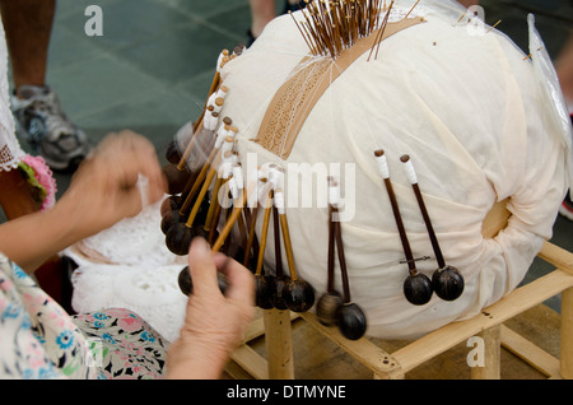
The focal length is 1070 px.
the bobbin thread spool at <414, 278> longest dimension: 6 in
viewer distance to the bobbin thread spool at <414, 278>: 42 in
